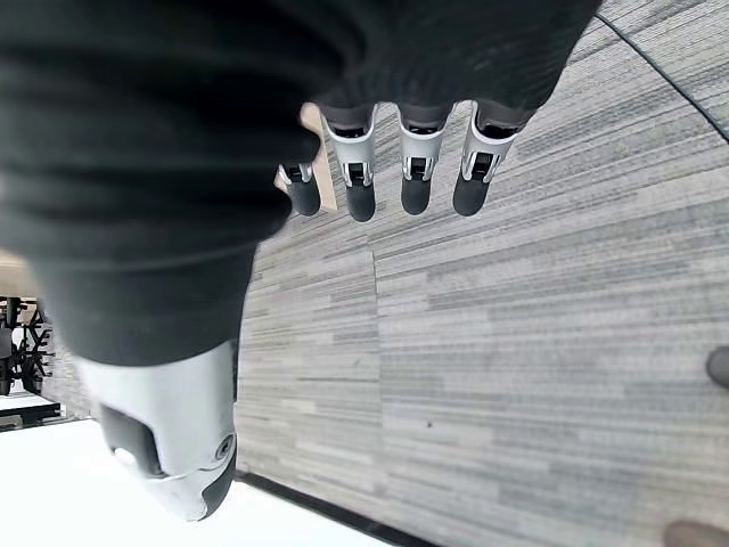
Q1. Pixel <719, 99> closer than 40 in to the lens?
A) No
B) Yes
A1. B

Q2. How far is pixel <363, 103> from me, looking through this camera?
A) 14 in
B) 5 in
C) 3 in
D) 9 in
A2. C

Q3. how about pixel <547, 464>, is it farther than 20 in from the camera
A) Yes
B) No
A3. A

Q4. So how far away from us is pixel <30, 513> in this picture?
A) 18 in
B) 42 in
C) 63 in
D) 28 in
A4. B

